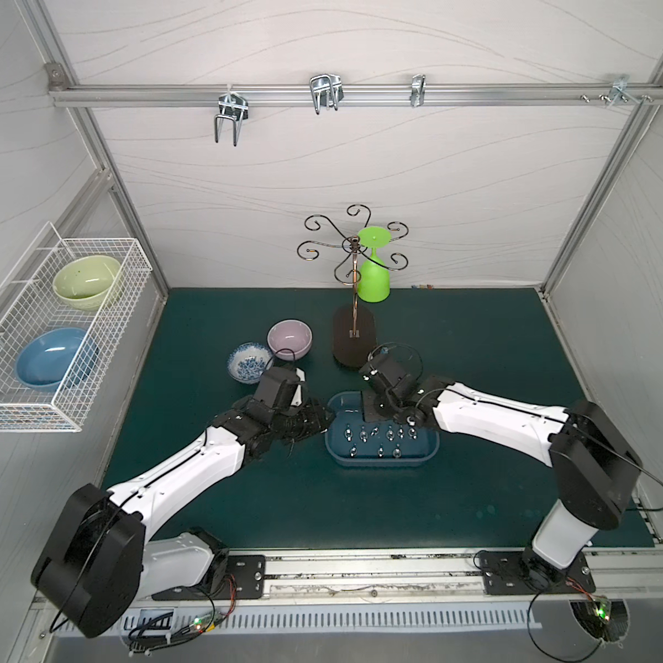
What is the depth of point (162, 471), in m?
0.50
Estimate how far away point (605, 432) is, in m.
0.48
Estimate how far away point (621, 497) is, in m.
0.47
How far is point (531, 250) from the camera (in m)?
1.17
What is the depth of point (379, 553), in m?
0.78
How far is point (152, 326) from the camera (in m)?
1.19
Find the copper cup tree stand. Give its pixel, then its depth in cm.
(354, 330), 109.1 cm
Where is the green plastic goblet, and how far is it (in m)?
(373, 280), 0.949 m
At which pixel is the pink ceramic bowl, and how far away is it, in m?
(288, 339), 1.070 m
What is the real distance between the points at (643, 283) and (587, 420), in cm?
57.9
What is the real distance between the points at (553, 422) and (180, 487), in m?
0.46
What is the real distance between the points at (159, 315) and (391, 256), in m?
0.75
